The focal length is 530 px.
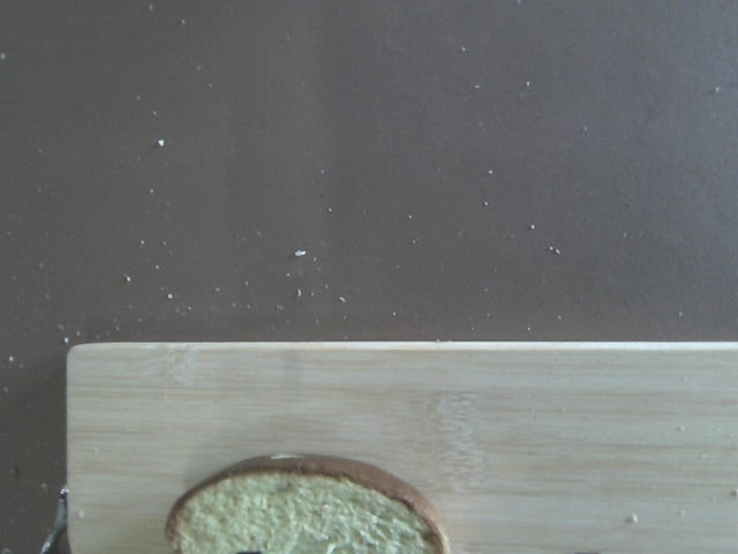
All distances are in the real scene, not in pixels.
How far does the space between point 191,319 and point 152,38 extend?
12.8cm

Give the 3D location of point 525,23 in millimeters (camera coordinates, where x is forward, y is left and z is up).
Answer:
(218, -63, 103)

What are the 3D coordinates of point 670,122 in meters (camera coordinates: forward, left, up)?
(0.210, -0.118, 0.060)

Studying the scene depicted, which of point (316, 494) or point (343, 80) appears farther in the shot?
point (343, 80)

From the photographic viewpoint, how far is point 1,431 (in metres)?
0.25

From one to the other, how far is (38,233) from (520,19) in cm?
23.4

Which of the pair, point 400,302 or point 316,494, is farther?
point 400,302

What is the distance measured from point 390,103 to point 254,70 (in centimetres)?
6.2

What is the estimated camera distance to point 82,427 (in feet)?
0.76

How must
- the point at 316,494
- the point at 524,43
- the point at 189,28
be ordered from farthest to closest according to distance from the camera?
1. the point at 189,28
2. the point at 524,43
3. the point at 316,494

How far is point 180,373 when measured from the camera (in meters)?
0.23

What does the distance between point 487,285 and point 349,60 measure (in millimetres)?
112

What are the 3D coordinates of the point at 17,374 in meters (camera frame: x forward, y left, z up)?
(0.248, 0.165, -0.046)

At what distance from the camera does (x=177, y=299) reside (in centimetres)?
23.7

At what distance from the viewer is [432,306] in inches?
8.71

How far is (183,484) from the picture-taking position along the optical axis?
0.730 feet

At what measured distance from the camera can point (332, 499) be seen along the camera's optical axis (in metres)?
0.20

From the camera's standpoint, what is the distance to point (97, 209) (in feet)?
0.80

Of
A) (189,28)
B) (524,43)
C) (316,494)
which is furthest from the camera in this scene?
(189,28)

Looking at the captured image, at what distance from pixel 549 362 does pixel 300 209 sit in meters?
0.12

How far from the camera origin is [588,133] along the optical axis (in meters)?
0.21

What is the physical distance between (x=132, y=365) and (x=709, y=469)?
0.23 metres
